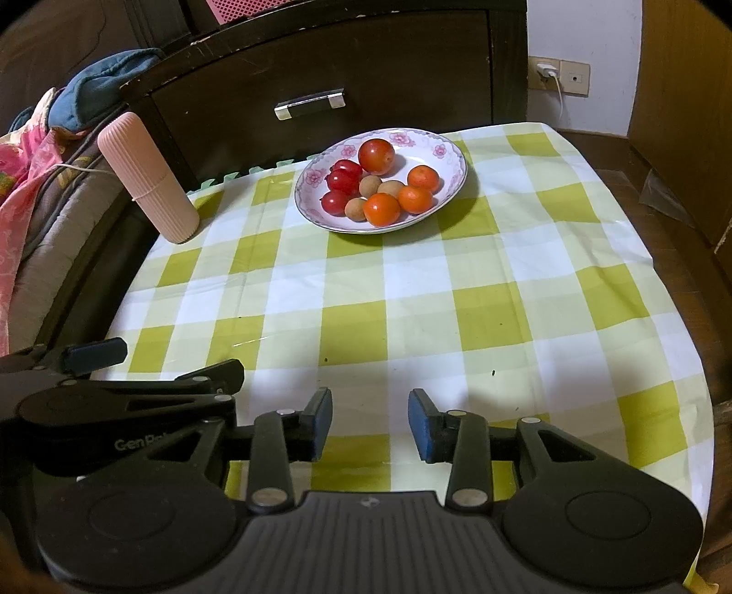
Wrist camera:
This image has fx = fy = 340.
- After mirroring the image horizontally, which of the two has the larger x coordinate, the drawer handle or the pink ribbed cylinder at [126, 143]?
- The pink ribbed cylinder.
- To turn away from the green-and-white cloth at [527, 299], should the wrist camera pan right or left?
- Left.
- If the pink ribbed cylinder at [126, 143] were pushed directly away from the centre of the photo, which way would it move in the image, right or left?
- Left.
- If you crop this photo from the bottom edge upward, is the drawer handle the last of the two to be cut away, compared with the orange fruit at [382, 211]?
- Yes.
